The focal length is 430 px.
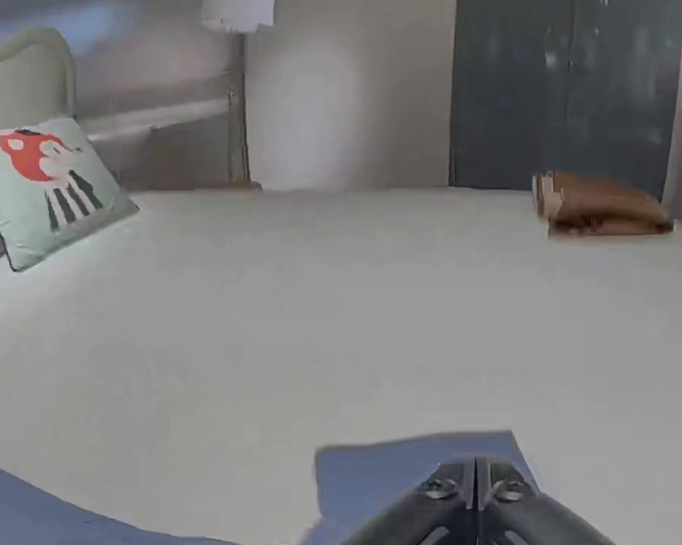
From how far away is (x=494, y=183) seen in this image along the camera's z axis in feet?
8.51

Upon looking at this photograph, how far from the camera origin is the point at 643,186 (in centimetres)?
228.9

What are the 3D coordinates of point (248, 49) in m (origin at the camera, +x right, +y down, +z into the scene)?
(-0.707, -1.449, 2.678)

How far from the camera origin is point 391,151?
2.68 m

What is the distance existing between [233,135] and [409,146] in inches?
45.14

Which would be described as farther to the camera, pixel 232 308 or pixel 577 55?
pixel 577 55

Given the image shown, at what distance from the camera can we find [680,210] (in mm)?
2152

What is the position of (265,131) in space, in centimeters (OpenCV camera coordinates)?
(-54.2, -92.3, 284.0)

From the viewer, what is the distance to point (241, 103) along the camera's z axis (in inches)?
108.48

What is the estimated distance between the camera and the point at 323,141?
276.6cm

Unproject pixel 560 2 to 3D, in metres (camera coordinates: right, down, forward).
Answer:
(1.183, -1.652, 2.026)

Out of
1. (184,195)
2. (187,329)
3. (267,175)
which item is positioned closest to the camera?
(187,329)

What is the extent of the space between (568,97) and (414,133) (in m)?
0.99

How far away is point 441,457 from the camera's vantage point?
0.32m

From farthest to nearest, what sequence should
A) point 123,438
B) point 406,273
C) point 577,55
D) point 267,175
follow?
point 267,175 > point 577,55 > point 406,273 > point 123,438

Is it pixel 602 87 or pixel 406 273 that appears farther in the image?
pixel 602 87

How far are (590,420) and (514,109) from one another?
8.147ft

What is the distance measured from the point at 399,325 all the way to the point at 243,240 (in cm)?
45.3

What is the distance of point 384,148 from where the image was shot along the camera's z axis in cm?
268.5

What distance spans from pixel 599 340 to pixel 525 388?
131 mm

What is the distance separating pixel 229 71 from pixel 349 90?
782 millimetres

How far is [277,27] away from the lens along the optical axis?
8.440ft

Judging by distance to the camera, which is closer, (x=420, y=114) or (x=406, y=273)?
(x=406, y=273)
